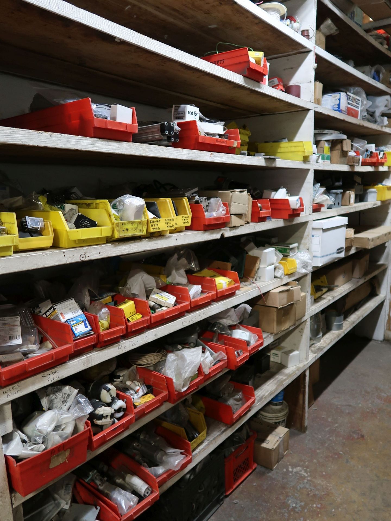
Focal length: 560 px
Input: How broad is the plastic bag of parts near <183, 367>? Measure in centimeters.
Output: 16.5 centimeters wide.
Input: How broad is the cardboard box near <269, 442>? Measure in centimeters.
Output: 24.4 centimeters wide.
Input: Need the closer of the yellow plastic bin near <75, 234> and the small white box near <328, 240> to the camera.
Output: The nearer one is the yellow plastic bin.
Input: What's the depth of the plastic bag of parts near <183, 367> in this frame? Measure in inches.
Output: Approximately 84.5 inches.
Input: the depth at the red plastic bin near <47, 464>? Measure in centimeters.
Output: 168.1 centimeters.
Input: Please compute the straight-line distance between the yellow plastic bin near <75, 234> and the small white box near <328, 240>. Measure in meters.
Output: Close to 1.725 meters.
